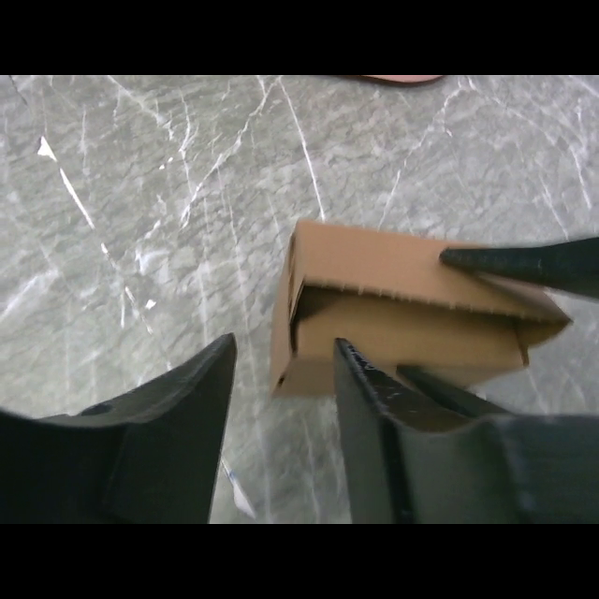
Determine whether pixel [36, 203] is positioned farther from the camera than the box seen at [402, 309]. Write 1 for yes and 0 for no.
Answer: 1
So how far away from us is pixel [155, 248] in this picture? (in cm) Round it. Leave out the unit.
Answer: 27
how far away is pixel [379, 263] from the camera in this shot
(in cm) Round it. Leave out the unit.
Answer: 16
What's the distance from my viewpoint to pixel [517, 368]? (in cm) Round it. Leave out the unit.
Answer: 16
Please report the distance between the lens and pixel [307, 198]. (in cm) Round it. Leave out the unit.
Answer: 31
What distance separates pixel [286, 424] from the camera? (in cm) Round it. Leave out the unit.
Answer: 24
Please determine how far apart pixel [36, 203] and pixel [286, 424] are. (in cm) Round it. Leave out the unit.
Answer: 24
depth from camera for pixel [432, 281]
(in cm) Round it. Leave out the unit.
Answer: 16
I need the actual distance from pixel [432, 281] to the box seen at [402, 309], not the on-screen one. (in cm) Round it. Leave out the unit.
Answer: 2
